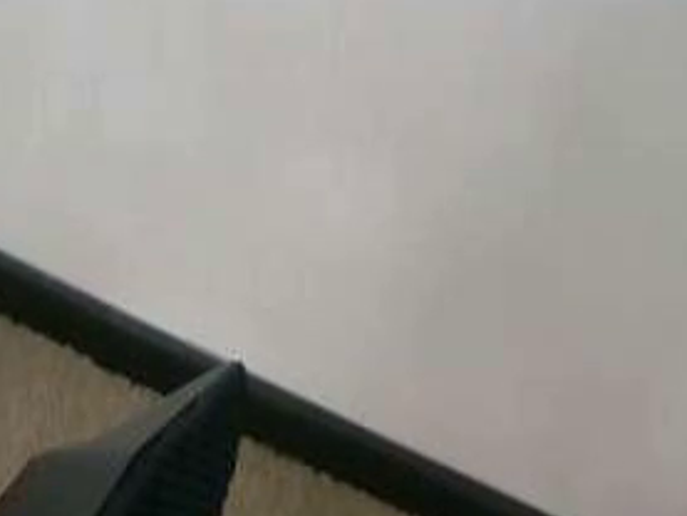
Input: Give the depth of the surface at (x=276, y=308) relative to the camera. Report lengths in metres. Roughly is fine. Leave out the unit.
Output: 0.59
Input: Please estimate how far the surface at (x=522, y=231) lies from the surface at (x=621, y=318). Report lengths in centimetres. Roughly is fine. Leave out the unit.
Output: 7
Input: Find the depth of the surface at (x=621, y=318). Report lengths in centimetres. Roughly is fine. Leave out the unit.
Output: 47
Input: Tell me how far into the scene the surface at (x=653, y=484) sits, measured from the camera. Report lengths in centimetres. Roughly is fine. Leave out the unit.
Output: 52
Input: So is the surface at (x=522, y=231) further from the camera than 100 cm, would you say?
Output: no
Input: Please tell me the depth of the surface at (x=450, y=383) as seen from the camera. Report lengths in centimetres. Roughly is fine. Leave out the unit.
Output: 55
